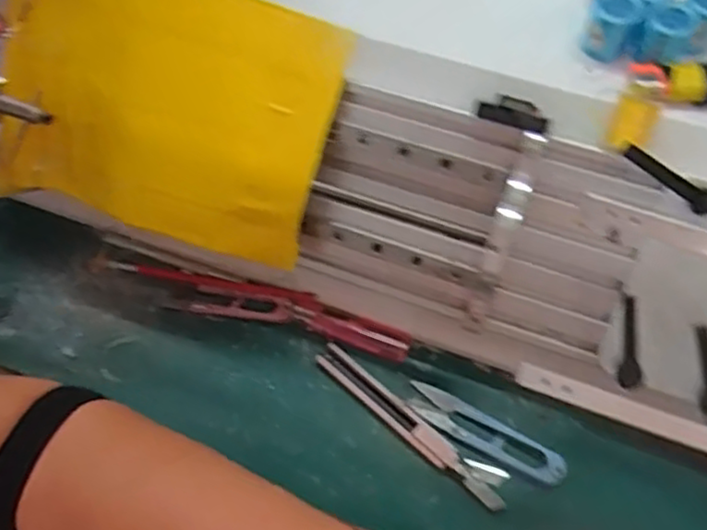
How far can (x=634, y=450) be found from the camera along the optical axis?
43.2 cm

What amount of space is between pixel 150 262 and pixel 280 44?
7.09 inches

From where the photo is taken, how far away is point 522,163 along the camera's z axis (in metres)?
0.381

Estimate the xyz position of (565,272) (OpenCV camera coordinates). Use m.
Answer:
(0.119, 0.004, 0.404)

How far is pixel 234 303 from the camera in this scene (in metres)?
0.477

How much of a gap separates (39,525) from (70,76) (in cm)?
25.7

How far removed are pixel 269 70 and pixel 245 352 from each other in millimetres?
179

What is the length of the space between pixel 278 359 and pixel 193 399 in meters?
0.059

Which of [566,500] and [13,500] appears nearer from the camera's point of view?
[13,500]

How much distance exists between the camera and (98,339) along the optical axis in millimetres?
467

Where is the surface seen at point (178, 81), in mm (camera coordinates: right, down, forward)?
(-101, -106, 413)

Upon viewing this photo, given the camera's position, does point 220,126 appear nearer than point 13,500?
No

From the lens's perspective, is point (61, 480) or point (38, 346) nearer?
point (61, 480)

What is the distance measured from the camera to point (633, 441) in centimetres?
43.5

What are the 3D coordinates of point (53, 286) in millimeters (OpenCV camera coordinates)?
(-206, 15, 492)

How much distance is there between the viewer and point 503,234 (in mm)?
364

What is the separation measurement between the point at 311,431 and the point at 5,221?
0.273 metres

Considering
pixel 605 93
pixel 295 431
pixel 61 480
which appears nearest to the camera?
pixel 61 480

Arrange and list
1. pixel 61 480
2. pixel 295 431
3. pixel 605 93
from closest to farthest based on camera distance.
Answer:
1. pixel 61 480
2. pixel 605 93
3. pixel 295 431

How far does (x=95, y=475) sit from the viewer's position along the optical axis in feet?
0.976

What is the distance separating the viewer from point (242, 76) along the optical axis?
41.0cm

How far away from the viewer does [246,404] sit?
44.7 cm

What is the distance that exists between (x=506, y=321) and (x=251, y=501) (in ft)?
0.639
